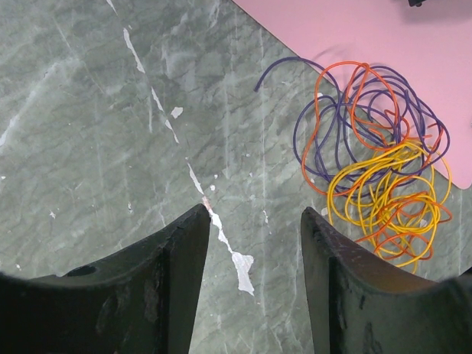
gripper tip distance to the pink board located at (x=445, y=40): 270 mm
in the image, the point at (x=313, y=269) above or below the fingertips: below
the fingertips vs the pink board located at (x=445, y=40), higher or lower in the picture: lower
